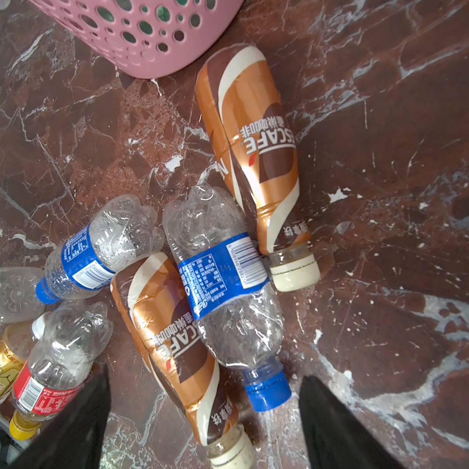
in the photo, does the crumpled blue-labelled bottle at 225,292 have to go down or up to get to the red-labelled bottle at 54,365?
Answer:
down
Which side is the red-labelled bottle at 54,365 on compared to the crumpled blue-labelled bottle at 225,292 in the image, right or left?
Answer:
left
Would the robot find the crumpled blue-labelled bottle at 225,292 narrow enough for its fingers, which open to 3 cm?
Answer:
no
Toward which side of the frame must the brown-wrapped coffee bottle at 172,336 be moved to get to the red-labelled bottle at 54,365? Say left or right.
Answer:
left
